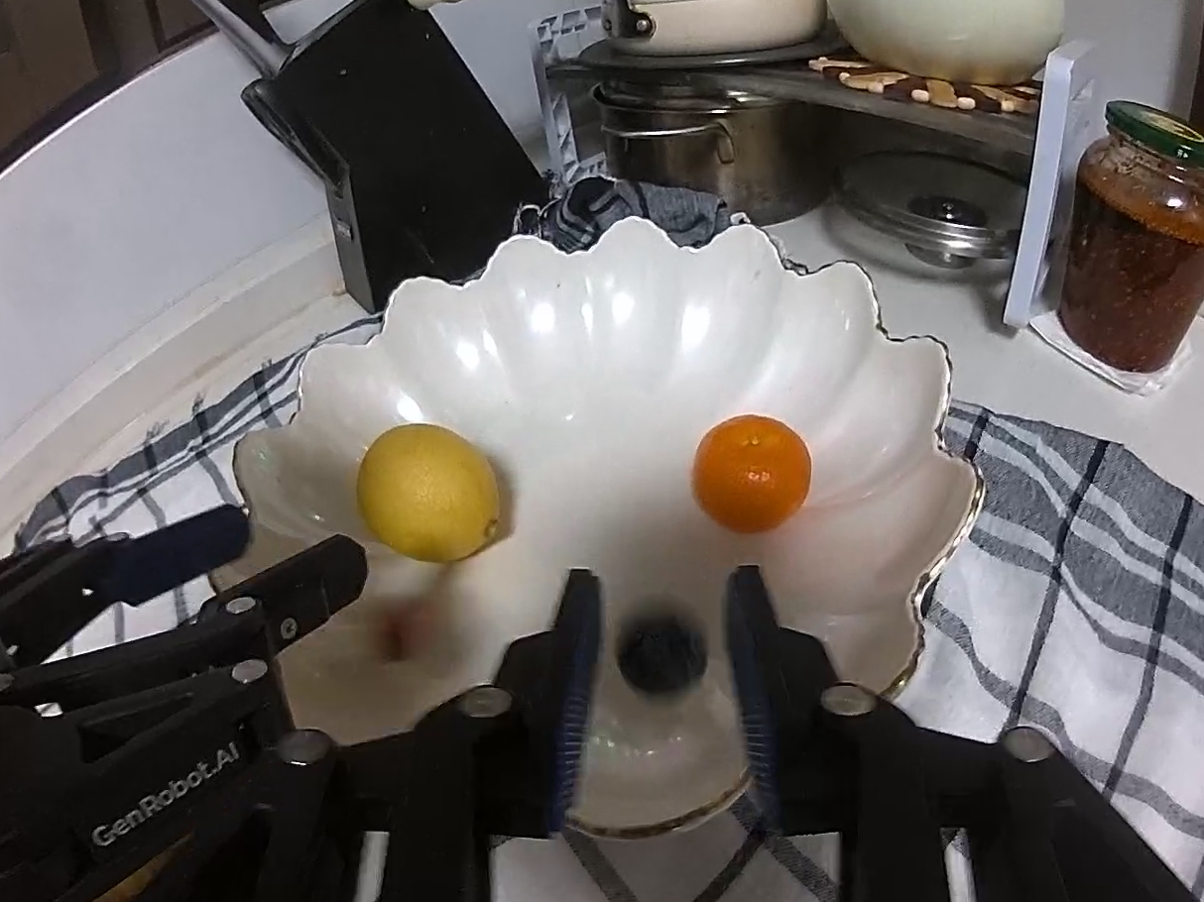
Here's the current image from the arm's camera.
If the small orange fruit at pixel <754, 465> and the jar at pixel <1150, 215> exchange spots in this image, where does the jar sit relative to the small orange fruit at pixel <754, 465>, right or left? left
To line the small orange fruit at pixel <754, 465> up vertically with the jar in the picture, must the small orange fruit at pixel <754, 465> slide to the left? no
